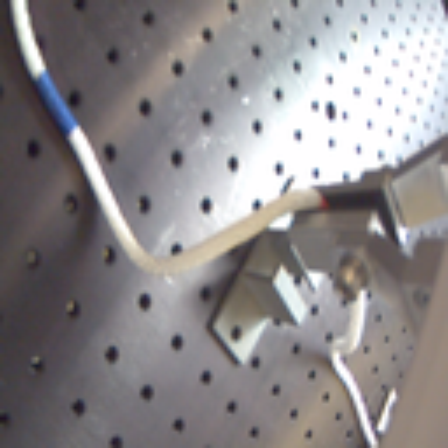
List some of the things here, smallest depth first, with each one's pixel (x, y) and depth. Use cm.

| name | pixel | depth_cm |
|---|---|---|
| white cable | [243, 232] | 12.9 |
| metal bracket | [264, 288] | 19.0 |

